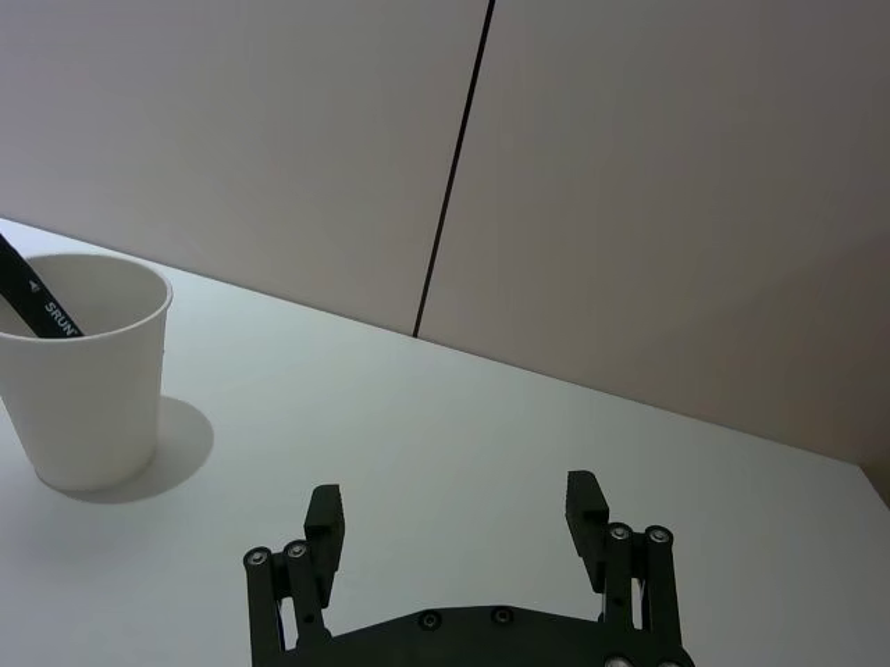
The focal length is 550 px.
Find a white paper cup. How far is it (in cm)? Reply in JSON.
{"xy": [81, 396], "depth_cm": 26.0}
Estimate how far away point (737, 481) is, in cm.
44.5
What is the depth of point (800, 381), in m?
0.453
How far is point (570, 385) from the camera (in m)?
0.506
